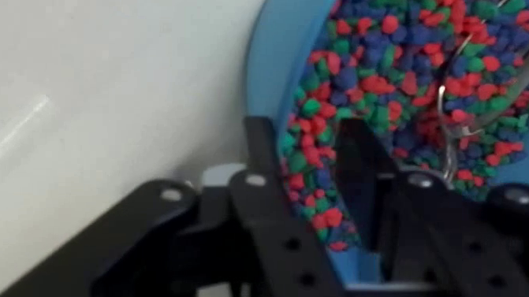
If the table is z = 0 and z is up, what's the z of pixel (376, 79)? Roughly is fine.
Around 38 mm.

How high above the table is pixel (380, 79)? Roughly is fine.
Around 38 mm.

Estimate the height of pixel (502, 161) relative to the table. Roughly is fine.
Around 48 mm.

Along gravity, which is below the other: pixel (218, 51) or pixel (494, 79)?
Pixel (218, 51).

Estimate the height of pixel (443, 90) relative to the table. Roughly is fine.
Around 44 mm.

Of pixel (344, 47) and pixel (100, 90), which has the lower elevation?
Pixel (100, 90).

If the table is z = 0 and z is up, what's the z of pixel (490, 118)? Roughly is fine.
Around 48 mm.

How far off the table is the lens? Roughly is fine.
Around 181 mm.

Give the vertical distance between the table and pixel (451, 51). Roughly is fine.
Around 43 mm.

